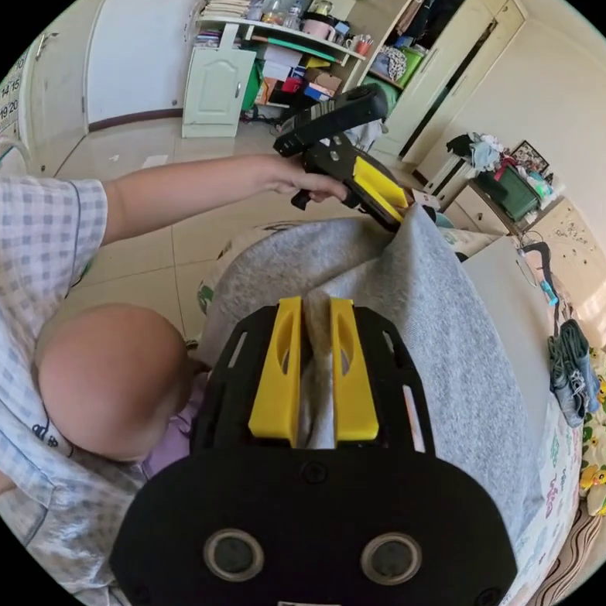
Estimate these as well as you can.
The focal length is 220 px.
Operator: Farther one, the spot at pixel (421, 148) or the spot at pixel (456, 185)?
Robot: the spot at pixel (421, 148)
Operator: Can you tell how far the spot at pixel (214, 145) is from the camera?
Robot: 1.24 meters
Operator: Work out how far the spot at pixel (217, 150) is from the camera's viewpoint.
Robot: 1.21 meters
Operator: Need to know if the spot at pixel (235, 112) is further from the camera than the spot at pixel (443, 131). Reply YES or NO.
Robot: NO
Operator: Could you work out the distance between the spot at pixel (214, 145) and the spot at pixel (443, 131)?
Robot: 2.37 meters
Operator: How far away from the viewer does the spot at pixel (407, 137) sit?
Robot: 1.73 meters
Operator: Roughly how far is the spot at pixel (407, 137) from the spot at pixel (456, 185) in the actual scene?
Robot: 0.81 meters
